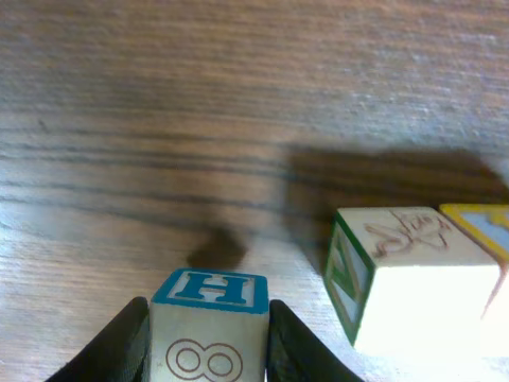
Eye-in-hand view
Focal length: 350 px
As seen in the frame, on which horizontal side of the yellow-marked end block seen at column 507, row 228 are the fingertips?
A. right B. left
B
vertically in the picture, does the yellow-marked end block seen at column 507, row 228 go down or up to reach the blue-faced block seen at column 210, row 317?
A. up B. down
B
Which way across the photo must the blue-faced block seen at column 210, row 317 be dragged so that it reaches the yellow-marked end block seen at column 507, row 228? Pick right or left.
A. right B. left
A
